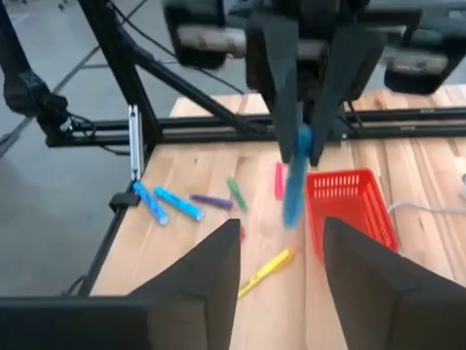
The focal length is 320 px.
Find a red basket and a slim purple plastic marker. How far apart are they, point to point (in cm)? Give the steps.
Red basket: at (344, 194), depth ≈ 55.5 cm
Slim purple plastic marker: at (220, 203), depth ≈ 58.2 cm
Gap across the image ≈ 22.1 cm
Depth gap = 58.2 - 55.5 = 2.7 cm
Total distance = √(gap across the image² + depth gap²) = √(22.1² + 2.7²) = 22.3 cm
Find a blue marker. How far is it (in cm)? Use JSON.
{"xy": [180, 203], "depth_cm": 58.0}
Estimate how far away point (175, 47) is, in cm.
21.0
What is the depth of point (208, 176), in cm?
63.7
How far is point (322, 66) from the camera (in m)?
0.208
